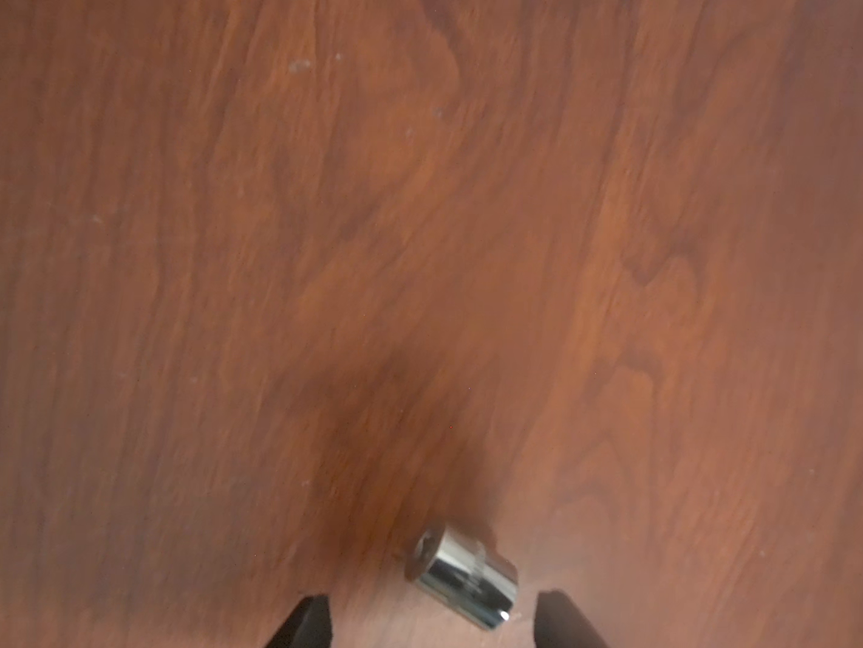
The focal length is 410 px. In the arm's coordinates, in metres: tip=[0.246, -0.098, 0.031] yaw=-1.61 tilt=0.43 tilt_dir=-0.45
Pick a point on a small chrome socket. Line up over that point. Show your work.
Small chrome socket: at (466, 577)
Where the gripper would land: (435, 595)
Offset right in the picture ≈ 0.008 m
Offset up in the picture ≈ 0.003 m
Picture right, in the arm's axes = (cos(yaw), sin(yaw)) = (cos(-1.61), sin(-1.61)) = (-0.039, -0.999)
Picture up, in the arm's axes = (-sin(yaw), cos(yaw)) = (0.999, -0.039)
Move = offset right * picture right + offset up * picture up = 0.008 * (-0.039, -0.999) + 0.003 * (0.999, -0.039) = (0.003, -0.008) m
Goal = tip + move = (0.246, -0.098) + (0.003, -0.008) = (0.249, -0.106) m
Distance to move = sqrt(0.003^2 + (-0.008)^2) = 0.009 m
Lined up before moving (within 0.02 m)? 0.009 < 0.02, so yes
